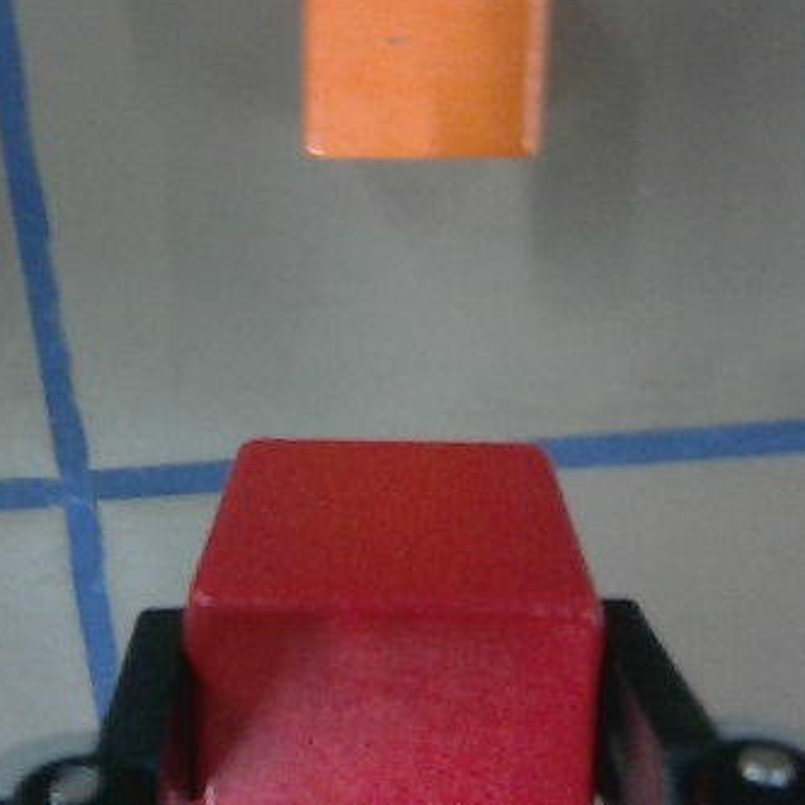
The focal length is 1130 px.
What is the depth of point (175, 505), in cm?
32.2
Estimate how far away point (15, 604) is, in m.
0.34
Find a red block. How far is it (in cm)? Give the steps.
Position in the image: (396, 634)
Endpoints: (185, 641), (600, 641)
Apparent size = 600 - 185 = 415 px
Real size ≈ 4.8 cm
Depth = focal length · real size / apparent size = 1130 · 4.8 / 415 = 13.1 cm
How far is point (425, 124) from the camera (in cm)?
23.6
